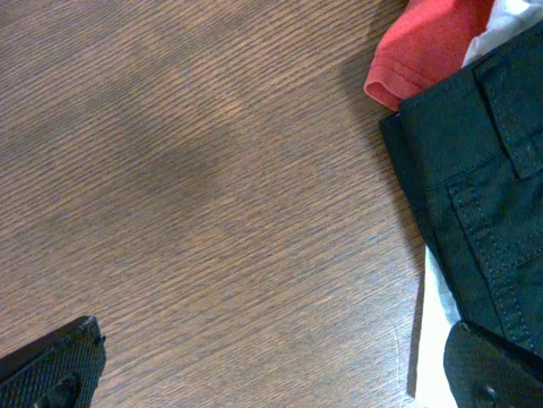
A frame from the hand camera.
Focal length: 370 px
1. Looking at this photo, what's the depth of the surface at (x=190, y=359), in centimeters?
19.2cm from the camera.
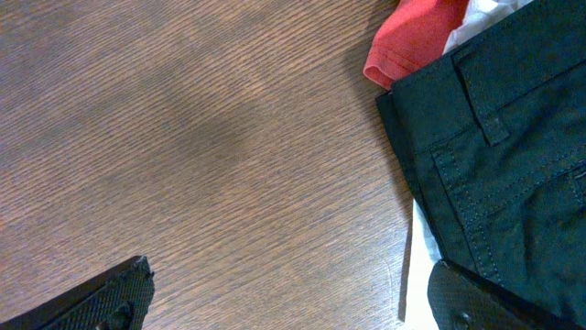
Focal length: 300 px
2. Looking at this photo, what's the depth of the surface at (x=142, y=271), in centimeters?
8.9cm from the camera.
